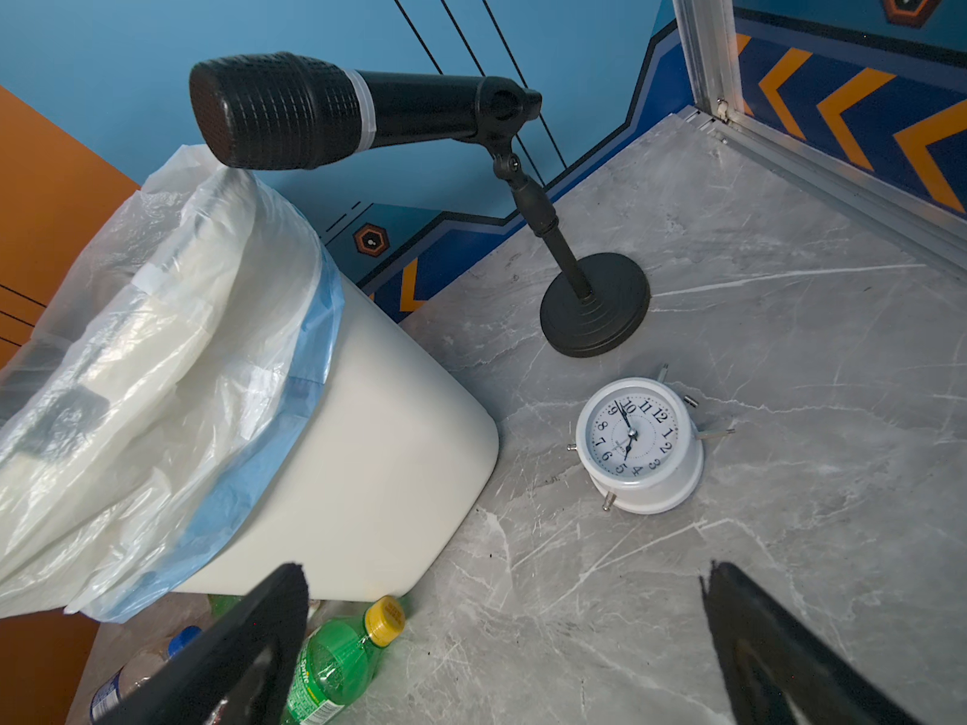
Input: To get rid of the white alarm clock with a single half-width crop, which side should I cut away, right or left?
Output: right
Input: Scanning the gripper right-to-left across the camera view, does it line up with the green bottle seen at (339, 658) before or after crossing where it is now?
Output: after
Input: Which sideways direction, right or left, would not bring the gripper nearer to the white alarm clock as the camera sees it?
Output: left
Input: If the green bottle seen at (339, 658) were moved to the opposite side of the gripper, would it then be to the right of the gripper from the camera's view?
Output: yes
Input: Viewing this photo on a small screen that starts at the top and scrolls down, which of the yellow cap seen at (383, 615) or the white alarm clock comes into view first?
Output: the white alarm clock
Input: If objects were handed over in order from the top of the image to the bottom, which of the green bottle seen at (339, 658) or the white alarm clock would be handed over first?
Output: the white alarm clock
